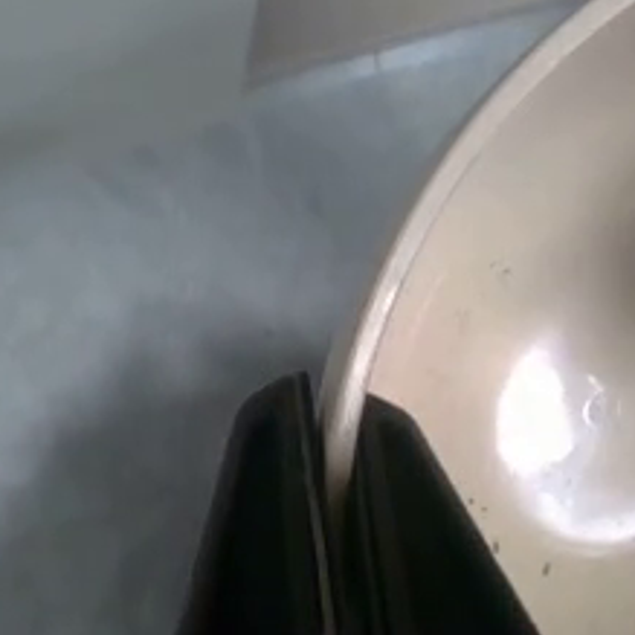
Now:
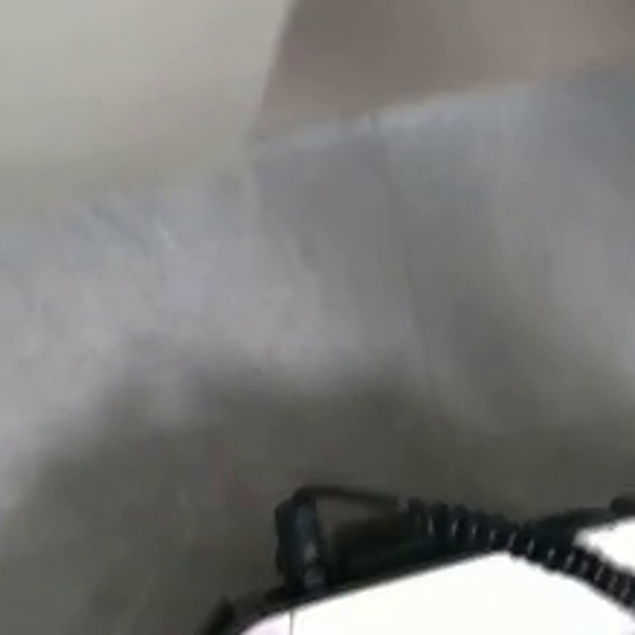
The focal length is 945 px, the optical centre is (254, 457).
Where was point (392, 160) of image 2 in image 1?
[399, 103]
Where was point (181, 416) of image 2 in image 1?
[192, 381]
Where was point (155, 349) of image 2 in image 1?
[161, 314]
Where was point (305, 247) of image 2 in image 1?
[312, 200]
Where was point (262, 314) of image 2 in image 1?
[270, 272]
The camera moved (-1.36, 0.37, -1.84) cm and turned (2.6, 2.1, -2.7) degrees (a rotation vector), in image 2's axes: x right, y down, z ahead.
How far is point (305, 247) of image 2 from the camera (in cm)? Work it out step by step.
In image 1: (312, 200)
Lens distortion: small
Without the rotation = (312, 200) rotated by (-2.6, -2.1, 2.7) degrees = (288, 248)
Disparity in x = 288 − 305 = -17 px
Pixels from centre = 288 − 254 = 34 px
Depth = (focal length × move right − pixels from centre × move ahead) / disparity = (945 × (-1.36) − 34 × (-1.84)) / (-17) = (-1285.2 − (-62.56)) / (-17) = -1222.64 / (-17) = 71.9 cm
